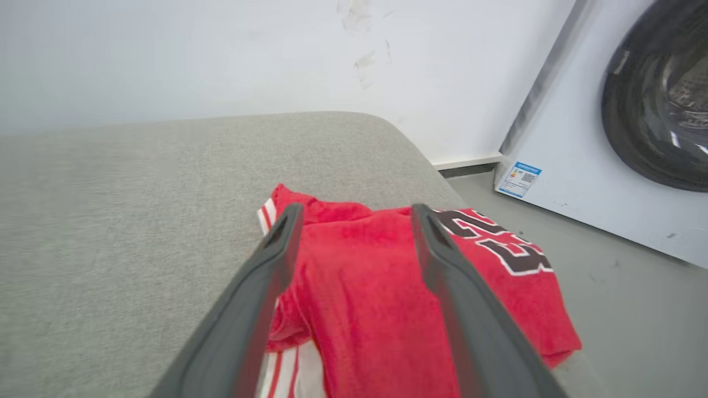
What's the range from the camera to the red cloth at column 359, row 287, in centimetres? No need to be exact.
16 cm
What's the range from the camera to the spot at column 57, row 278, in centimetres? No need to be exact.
17 cm
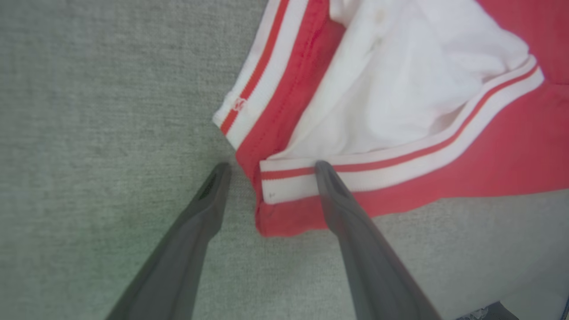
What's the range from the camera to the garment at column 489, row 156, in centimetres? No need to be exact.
14 cm
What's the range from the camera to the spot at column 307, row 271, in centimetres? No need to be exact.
12 cm
